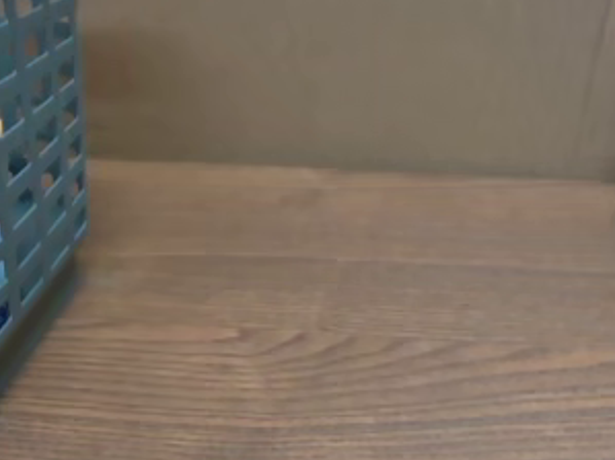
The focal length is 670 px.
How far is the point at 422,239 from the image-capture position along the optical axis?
507mm

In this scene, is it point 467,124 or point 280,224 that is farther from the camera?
point 467,124

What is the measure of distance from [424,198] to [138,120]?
279 millimetres

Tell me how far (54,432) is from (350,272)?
21.7cm

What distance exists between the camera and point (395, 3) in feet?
1.848

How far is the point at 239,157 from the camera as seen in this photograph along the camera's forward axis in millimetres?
648

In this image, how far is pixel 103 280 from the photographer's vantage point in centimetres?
45.6

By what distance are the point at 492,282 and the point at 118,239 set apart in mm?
276

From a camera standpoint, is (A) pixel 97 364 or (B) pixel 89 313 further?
(B) pixel 89 313

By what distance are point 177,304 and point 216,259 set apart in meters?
0.060

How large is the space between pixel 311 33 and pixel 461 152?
17.3 centimetres

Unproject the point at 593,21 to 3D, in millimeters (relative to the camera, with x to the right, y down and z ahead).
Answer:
(237, -172, 548)

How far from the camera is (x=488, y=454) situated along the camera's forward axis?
0.315m

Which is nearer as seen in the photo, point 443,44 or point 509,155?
point 443,44

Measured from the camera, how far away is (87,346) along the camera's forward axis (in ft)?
1.294

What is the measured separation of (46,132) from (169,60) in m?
0.271

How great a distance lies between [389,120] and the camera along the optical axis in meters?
0.611

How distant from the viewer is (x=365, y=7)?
56.9 centimetres

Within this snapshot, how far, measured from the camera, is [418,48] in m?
0.578

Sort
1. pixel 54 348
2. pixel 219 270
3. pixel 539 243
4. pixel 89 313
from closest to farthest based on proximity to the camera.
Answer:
pixel 54 348 → pixel 89 313 → pixel 219 270 → pixel 539 243

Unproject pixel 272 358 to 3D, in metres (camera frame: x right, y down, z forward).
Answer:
(-0.020, 0.074, 0.383)

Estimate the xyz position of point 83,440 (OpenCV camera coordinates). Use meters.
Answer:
(-0.110, 0.104, 0.328)

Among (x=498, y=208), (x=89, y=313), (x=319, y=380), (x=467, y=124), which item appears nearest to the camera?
(x=319, y=380)
